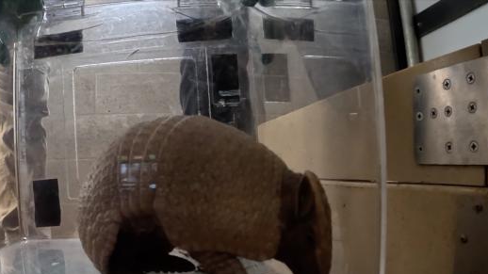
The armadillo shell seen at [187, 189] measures 5 inches across.
